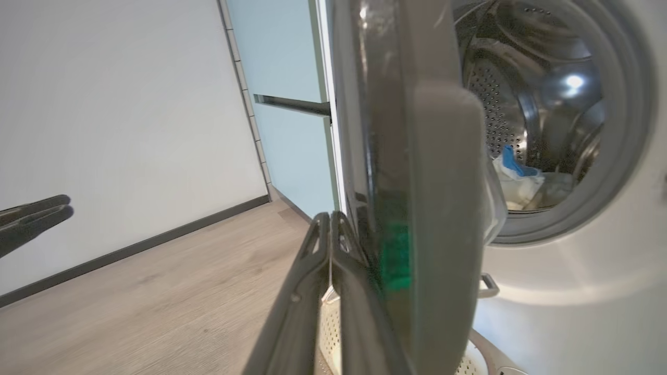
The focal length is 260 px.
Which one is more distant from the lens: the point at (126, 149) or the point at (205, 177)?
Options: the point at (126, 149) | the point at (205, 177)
the point at (205, 177)

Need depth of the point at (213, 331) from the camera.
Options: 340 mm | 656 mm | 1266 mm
656 mm

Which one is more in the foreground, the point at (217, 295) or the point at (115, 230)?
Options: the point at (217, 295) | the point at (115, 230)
the point at (217, 295)

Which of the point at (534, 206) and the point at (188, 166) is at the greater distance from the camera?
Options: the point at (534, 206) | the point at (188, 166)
the point at (188, 166)

